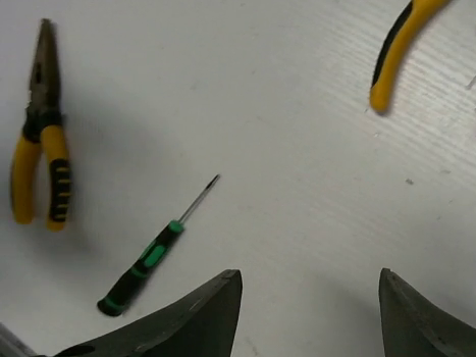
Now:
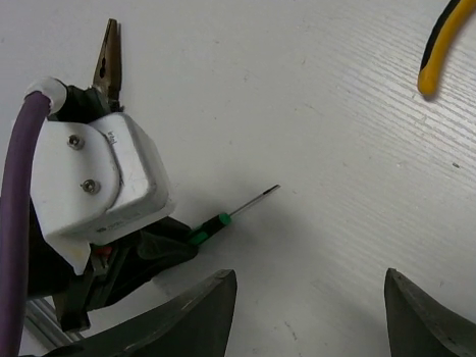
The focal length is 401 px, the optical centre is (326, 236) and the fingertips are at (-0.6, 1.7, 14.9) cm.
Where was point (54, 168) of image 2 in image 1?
out of view
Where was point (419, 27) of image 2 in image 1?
[370, 38]
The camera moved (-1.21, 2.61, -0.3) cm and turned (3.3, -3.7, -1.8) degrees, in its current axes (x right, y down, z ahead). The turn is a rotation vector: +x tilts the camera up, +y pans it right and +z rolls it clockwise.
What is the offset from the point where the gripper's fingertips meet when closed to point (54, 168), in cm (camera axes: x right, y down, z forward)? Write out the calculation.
Same point in image 1: out of view, so can't triangulate
Estimated depth ≈ 15.4 cm
Right of the camera ≈ -10.6 cm
Down from the camera ≈ -2.6 cm
Offset = (right, down, depth) - fingertips = (-10.6, -2.6, 15.4) - (-0.6, 1.7, 14.9) = (-10.0, -4.3, 0.5) cm
Between the fingers? no
